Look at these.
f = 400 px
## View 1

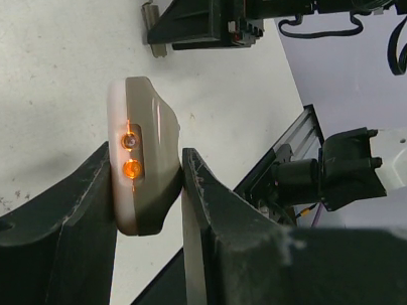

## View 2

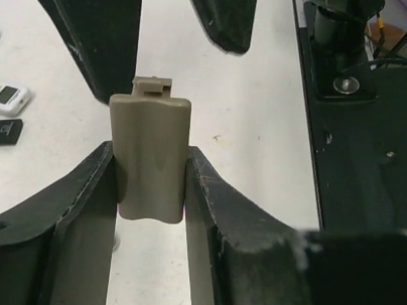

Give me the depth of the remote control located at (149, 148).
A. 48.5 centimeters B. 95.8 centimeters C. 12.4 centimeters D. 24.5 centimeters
C
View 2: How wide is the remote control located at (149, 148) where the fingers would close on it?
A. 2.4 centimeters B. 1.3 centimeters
A
